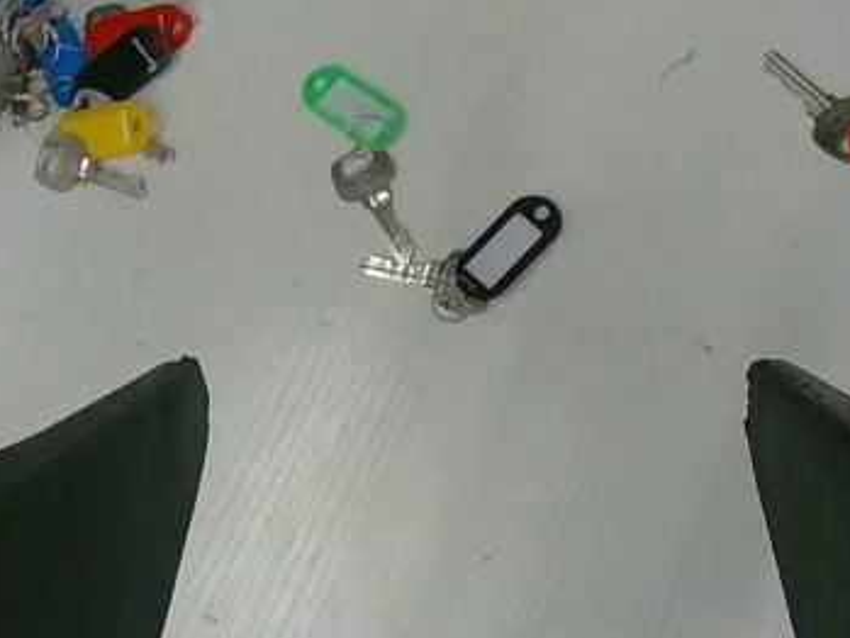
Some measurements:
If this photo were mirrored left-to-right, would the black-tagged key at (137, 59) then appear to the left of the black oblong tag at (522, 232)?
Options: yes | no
no

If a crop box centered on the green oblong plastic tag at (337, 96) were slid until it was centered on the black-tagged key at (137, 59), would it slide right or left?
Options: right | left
left

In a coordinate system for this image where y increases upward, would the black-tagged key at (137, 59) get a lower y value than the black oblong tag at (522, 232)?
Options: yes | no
no

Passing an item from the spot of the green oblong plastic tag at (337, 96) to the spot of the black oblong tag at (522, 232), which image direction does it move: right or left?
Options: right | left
right

